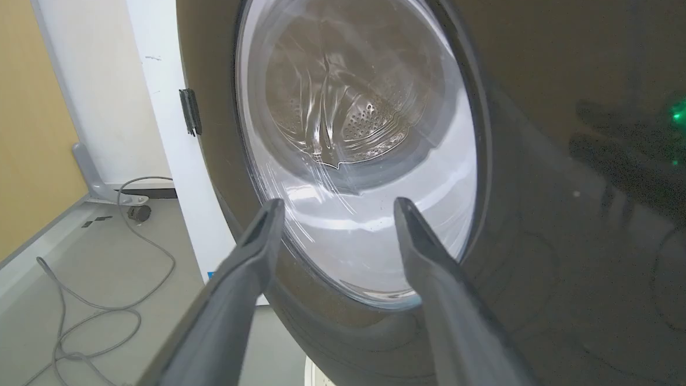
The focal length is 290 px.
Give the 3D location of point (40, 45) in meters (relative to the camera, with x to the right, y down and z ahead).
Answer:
(-0.841, -0.411, 0.733)

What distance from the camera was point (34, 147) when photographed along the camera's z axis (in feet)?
2.443

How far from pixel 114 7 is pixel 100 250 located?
2.278ft

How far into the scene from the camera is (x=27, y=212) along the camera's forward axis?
2.409 ft

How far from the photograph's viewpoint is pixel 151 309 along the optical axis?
0.665 metres

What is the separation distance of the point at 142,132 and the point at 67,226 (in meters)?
0.381

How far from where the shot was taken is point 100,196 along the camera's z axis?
0.949 m

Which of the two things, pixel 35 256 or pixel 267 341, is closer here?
pixel 267 341

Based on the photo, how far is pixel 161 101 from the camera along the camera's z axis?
1.312 feet

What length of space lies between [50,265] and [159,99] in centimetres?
76.7

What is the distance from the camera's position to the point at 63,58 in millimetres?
786

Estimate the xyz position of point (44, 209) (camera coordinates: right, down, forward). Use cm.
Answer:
(-86.3, 4.9, 78.6)

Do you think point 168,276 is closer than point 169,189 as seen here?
Yes

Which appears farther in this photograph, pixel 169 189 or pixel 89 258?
pixel 169 189

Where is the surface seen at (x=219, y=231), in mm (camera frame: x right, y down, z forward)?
(-230, 72, 529)

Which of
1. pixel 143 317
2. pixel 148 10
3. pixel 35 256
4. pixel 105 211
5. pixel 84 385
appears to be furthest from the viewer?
pixel 105 211

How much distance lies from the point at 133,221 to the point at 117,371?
1.789 feet

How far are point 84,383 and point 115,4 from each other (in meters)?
0.915

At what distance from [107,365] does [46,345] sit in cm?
16.8

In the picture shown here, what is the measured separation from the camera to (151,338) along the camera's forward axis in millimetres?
603

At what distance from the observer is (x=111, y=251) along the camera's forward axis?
83.1cm

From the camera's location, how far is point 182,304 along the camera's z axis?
0.675m

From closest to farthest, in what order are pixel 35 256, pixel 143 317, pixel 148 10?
pixel 148 10 → pixel 143 317 → pixel 35 256
